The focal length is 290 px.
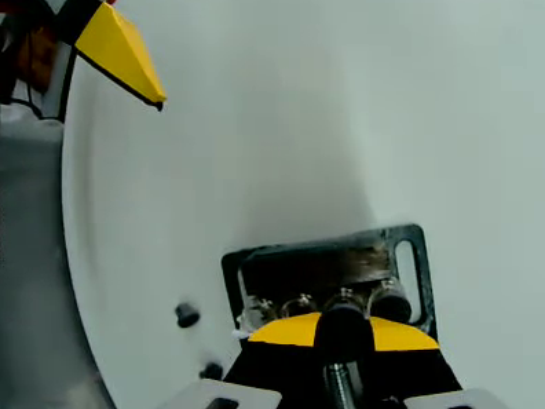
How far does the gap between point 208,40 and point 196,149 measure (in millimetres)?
96

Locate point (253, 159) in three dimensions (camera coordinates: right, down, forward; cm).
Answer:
(-1.3, -3.1, 20.2)

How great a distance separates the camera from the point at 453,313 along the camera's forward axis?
0.17 meters

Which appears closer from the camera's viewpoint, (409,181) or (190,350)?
(409,181)

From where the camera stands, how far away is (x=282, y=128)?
0.20 m

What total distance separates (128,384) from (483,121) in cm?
39.6

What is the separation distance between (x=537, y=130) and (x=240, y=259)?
0.24 m

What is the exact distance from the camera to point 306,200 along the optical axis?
19.2 cm

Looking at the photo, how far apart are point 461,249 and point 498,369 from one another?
0.375 ft

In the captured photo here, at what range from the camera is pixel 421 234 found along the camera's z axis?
16.9cm

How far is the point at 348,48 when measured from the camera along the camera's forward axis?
18.8cm

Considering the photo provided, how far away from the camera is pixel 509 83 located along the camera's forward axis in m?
0.16

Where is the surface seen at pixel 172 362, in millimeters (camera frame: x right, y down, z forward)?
(-93, 135, 217)

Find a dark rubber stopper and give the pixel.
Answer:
(346,329)

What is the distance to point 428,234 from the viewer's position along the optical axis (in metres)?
0.17

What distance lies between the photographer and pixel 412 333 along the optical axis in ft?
0.28

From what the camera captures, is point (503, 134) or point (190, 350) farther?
point (190, 350)

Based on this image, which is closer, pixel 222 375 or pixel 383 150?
pixel 383 150
